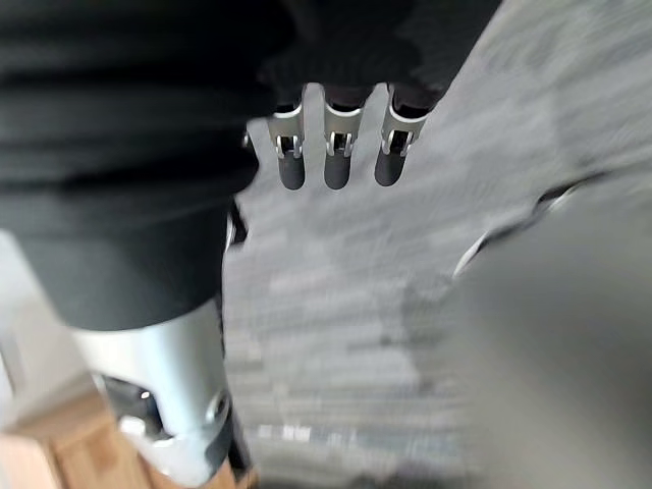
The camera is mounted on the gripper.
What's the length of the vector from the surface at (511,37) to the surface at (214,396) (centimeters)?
roughly 78.8 centimeters
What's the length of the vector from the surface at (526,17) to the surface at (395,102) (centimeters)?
roughly 71.1 centimeters
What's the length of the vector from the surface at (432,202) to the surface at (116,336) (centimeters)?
roughly 68.0 centimeters
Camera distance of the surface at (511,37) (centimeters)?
roughly 58.8 centimeters
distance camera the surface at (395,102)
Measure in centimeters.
roughly 11.4 centimeters
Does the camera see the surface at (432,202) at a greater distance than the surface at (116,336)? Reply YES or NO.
YES
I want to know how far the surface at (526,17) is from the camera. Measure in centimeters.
roughly 57.6 centimeters
